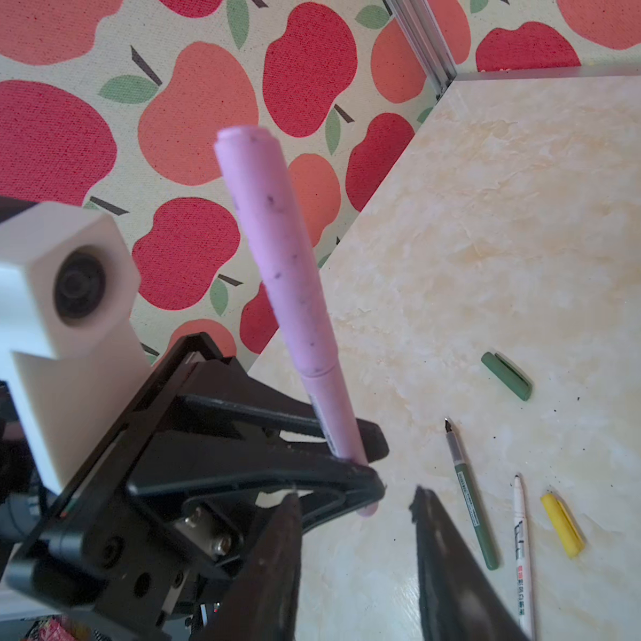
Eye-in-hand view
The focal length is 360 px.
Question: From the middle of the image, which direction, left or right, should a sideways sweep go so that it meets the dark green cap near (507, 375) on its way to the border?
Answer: Right

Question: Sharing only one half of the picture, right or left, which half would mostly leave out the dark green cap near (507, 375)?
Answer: Left

